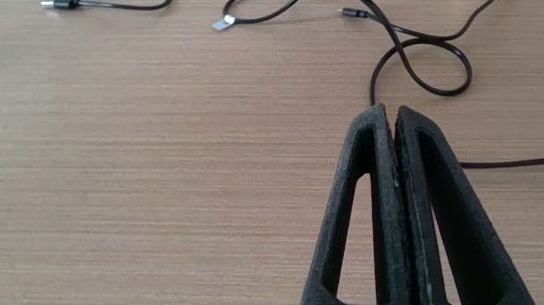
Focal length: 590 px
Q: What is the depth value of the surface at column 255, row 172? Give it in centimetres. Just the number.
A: 37
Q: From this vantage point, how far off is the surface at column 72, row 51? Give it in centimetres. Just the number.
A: 48
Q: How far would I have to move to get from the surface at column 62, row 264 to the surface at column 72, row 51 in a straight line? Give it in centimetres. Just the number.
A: 20
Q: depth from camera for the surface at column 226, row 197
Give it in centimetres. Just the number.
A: 36
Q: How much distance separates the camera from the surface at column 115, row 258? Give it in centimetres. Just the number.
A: 34
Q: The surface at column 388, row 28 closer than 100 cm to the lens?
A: yes
